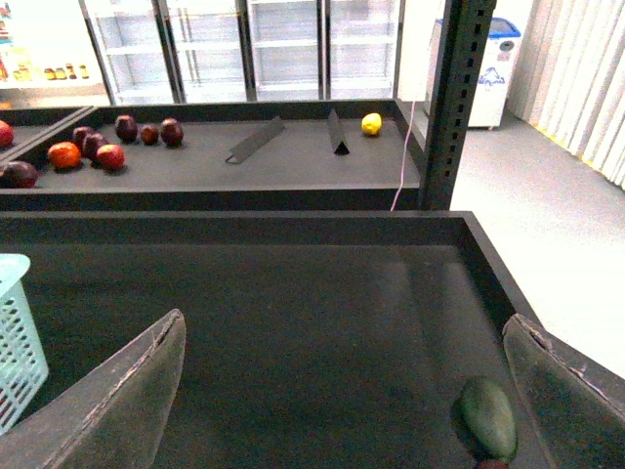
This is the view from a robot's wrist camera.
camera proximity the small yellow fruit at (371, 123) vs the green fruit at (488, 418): The green fruit.
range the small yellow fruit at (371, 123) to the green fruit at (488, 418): 103.7 cm.
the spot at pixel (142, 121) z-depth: 148.1 cm.
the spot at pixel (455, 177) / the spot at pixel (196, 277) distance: 53.0 cm.
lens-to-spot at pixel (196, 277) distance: 72.8 cm.
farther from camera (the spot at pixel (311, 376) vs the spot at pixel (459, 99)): The spot at pixel (459, 99).
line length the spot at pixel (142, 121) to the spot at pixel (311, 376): 131.1 cm.
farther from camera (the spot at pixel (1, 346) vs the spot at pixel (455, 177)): The spot at pixel (455, 177).
